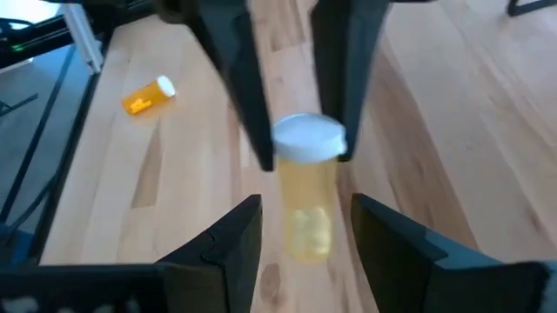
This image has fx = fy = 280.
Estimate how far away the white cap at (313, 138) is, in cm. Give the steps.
True size: about 2.7 cm
Endpoints: (272, 138), (345, 138)
Size in pixels = 345 - 272 = 73 px
Depth = focal length * true size / size in pixels = 280 * 2.7 / 73 = 10.4 cm
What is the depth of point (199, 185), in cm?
28.2
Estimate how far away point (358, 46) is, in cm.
10.0
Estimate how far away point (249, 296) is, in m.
0.083
